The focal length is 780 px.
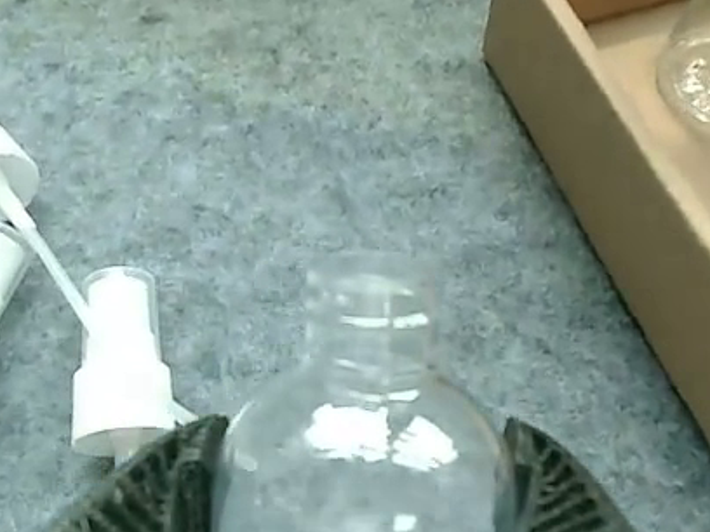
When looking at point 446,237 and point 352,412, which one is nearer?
point 352,412

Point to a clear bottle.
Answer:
[369, 376]

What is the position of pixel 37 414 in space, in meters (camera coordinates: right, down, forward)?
(-0.077, 0.036, 0.186)

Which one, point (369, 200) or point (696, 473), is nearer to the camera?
point (696, 473)

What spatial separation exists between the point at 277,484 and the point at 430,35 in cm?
17.6

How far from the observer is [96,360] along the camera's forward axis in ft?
0.573

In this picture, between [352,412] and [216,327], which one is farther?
[216,327]

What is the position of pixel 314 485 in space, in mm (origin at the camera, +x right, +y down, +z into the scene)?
(-6, 30, 107)

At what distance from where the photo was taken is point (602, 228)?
0.674 feet

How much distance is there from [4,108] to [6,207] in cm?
4.7

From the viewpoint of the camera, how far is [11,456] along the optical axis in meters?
0.181

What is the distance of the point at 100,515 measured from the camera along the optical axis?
96mm

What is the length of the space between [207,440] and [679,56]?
195mm

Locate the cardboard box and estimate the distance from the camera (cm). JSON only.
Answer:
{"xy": [608, 166], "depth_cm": 19.4}

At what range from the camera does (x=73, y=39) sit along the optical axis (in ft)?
0.786

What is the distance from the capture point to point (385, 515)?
0.106 metres

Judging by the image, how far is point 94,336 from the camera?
0.586 feet

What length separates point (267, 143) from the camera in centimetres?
22.5

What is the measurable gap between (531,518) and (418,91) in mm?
160
